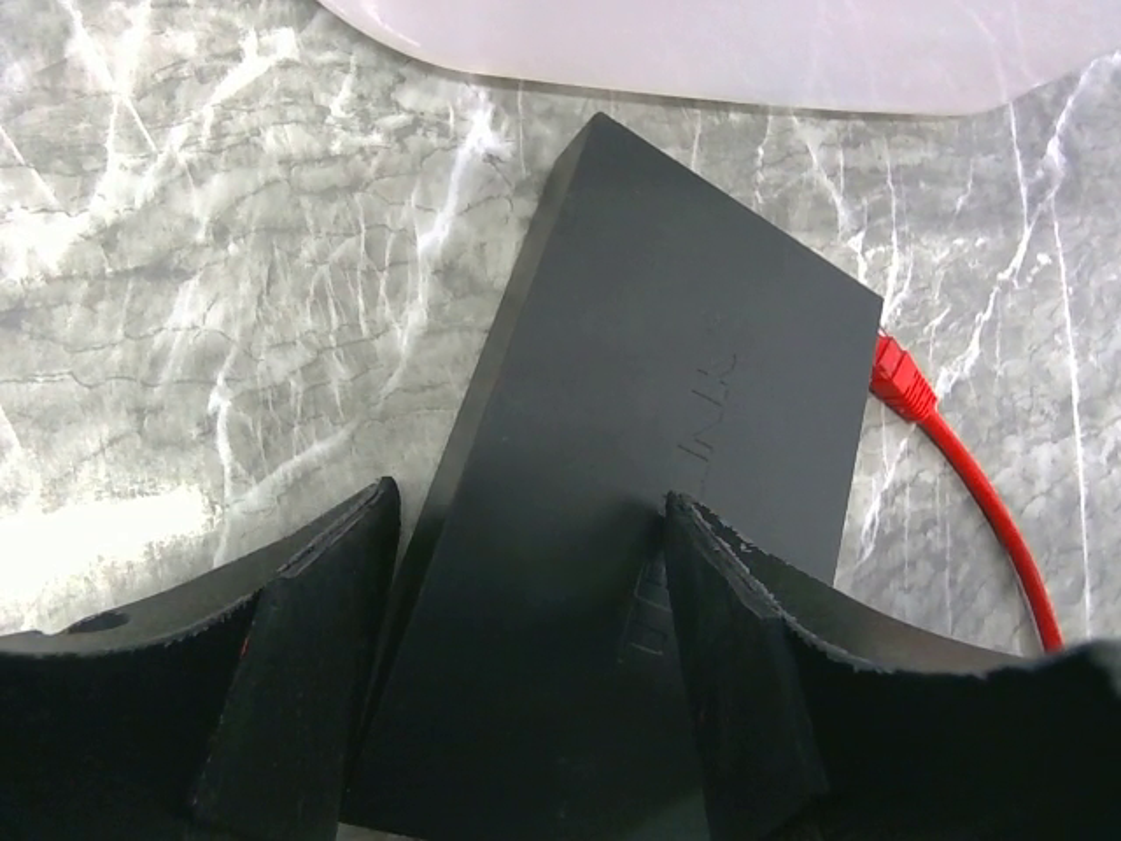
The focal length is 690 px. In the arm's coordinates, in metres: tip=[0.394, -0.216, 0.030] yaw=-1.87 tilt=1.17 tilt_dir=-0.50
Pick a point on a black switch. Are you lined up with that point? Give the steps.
Black switch: at (666, 456)
Spot straight below the gripper: (530, 506)
Gap right in the image: about 0.029 m
Gap up in the image: about 0.012 m
Image right, in the arm's axes = (cos(yaw), sin(yaw)) = (cos(-1.87), sin(-1.87)) = (-0.295, -0.956)
Image up, in the arm's axes = (-sin(yaw), cos(yaw)) = (0.956, -0.295)
Move = gap right * image right + gap up * image up = 0.029 * (-0.295, -0.956) + 0.012 * (0.956, -0.295) = (0.003, -0.031) m
Target = tip + move = (0.394, -0.216) + (0.003, -0.031) = (0.397, -0.247) m
Distance to move = sqrt(0.003^2 + (-0.031)^2) = 0.031 m
Lined up (within 0.02 m)? 0.031 >= 0.02, so no
